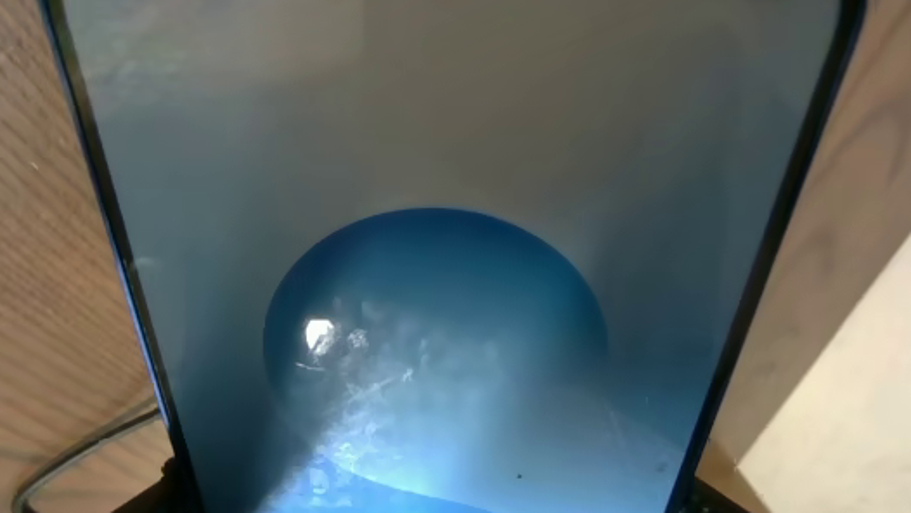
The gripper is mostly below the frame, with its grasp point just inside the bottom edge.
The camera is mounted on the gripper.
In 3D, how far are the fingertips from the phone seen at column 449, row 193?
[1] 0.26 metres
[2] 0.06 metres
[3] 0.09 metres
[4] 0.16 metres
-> 2
